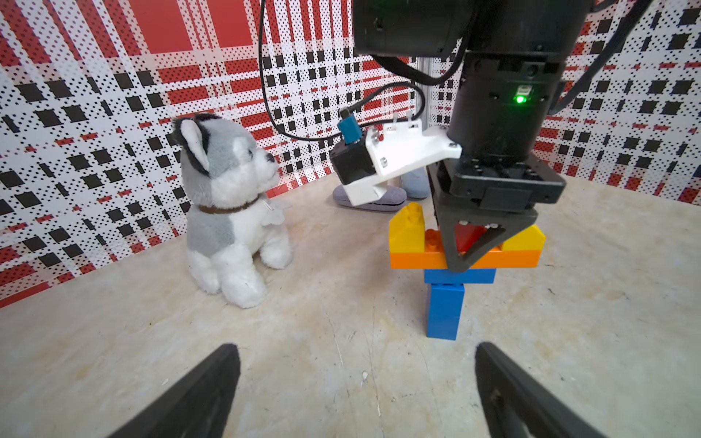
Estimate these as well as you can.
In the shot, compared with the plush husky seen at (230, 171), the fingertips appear lower.
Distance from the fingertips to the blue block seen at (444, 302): 18.2cm.
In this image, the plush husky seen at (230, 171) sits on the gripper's left.
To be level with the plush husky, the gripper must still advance 22.0cm.
